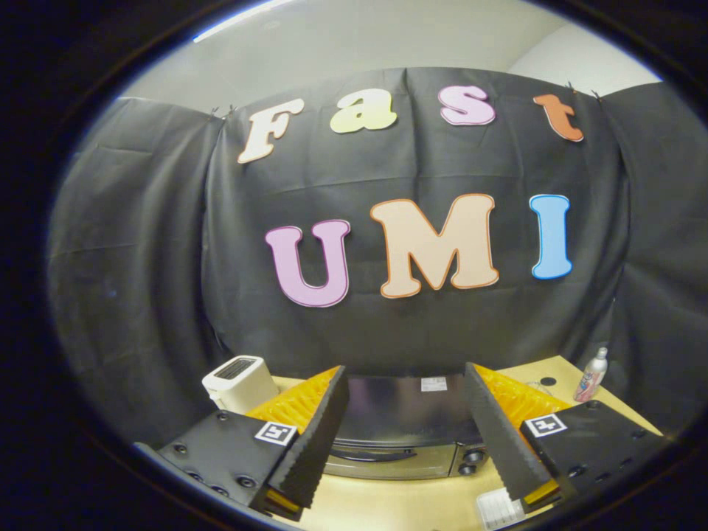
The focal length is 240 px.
- Euclidean the small bottle at (592, 375)–the surface at (465, 355): 16.7 inches
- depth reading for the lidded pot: not found
- the surface at (279, 139) camera distance: 30.7 inches
- the white slot toaster depth from viewpoint: 20.2 inches
- depth to the surface at (237, 230): 33.0 inches
